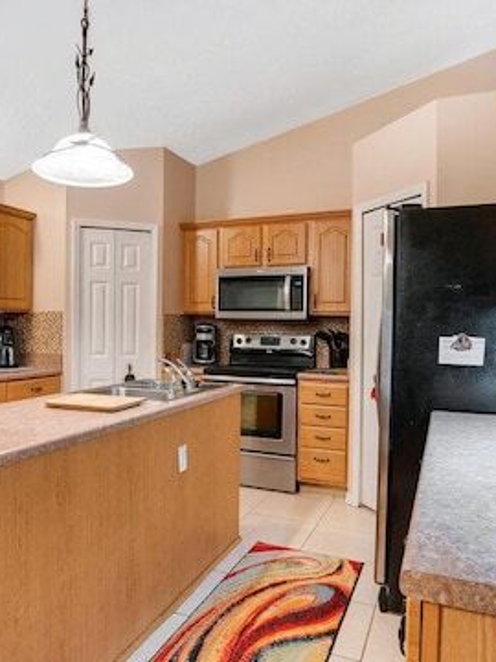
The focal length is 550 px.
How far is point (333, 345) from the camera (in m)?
4.355
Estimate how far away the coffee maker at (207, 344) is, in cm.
477.7
